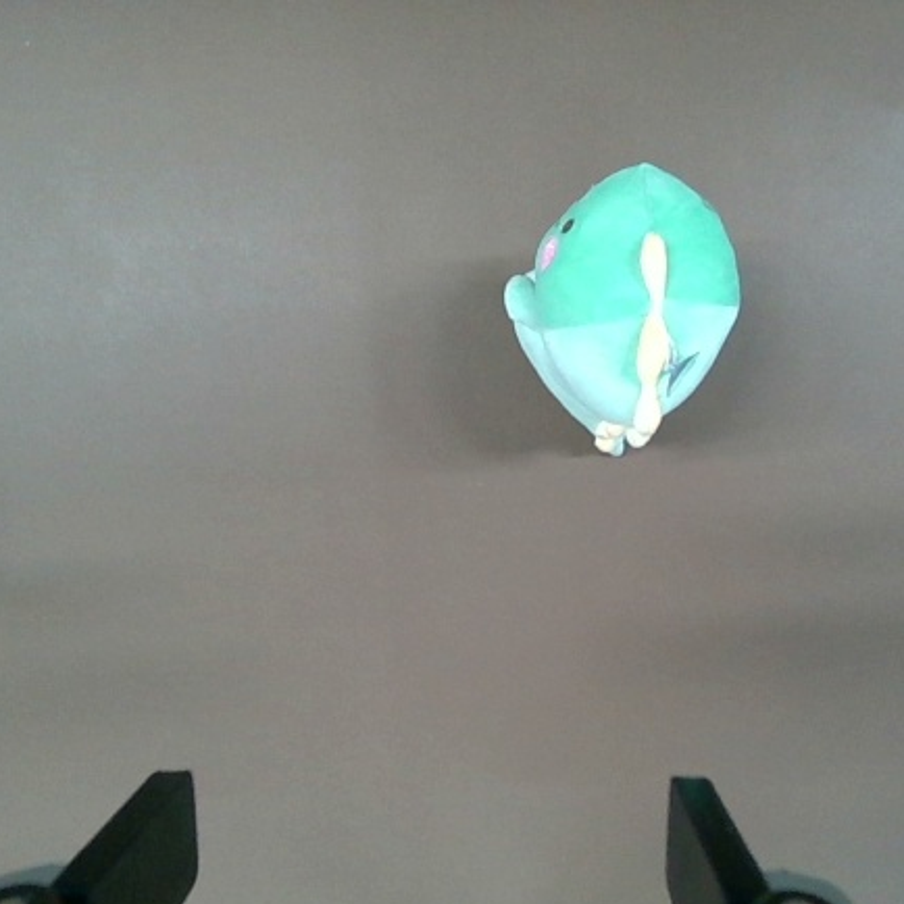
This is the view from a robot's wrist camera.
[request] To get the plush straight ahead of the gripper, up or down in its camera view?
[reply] Go up.
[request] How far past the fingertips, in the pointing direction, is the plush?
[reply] 9.4 inches in the pointing direction.
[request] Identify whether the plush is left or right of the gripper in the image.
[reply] I'd say right.
